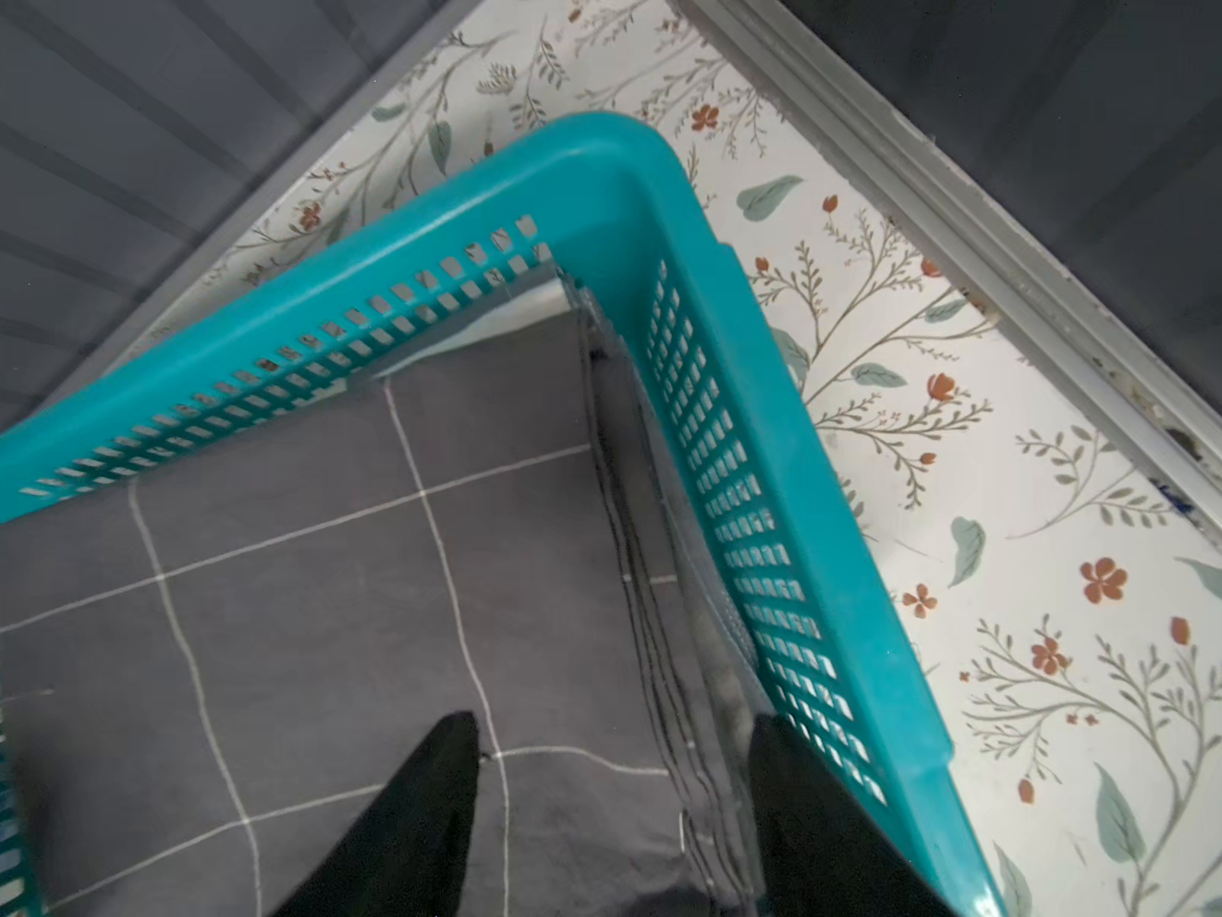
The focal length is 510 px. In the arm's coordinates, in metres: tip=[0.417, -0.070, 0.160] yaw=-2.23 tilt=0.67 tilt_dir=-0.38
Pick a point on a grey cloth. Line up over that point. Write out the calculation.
Grey cloth: at (266, 682)
Going straight down, the gripper lands at: (673, 669)
Error right in the image ~ -0.137 m
Error up in the image ~ -0.009 m
Image right, in the arm's axes = (cos(yaw), sin(yaw)) = (cos(-2.23), sin(-2.23)) = (-0.612, -0.790)
Image up, in the arm's axes = (-sin(yaw), cos(yaw)) = (0.790, -0.612)
Move = error right * image right + error up * image up = -0.137 * (-0.612, -0.790) + (-0.009) * (0.790, -0.612) = (0.077, 0.114) m
Goal = tip + move = (0.417, -0.070) + (0.077, 0.114) = (0.494, 0.044) m
Distance to move = sqrt(0.077**2 + 0.114**2) = 0.138 m
Lined up before moving (within 0.02 m)? 0.138 >= 0.02, so no
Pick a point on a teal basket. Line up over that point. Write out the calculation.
Teal basket: at (582, 199)
Going straight down, the gripper lands at: (673, 669)
Error right in the image ~ -0.026 m
Error up in the image ~ 0.140 m
Image right, in the arm's axes = (cos(yaw), sin(yaw)) = (cos(-2.23), sin(-2.23)) = (-0.612, -0.790)
Image up, in the arm's axes = (-sin(yaw), cos(yaw)) = (0.790, -0.612)
Move = error right * image right + error up * image up = -0.026 * (-0.612, -0.790) + 0.140 * (0.790, -0.612) = (0.127, -0.065) m
Goal = tip + move = (0.417, -0.070) + (0.127, -0.065) = (0.544, -0.135) m
Distance to move = sqrt(0.127**2 + (-0.065)**2) = 0.143 m
Lined up before moving (within 0.02 m)? 0.143 >= 0.02, so no
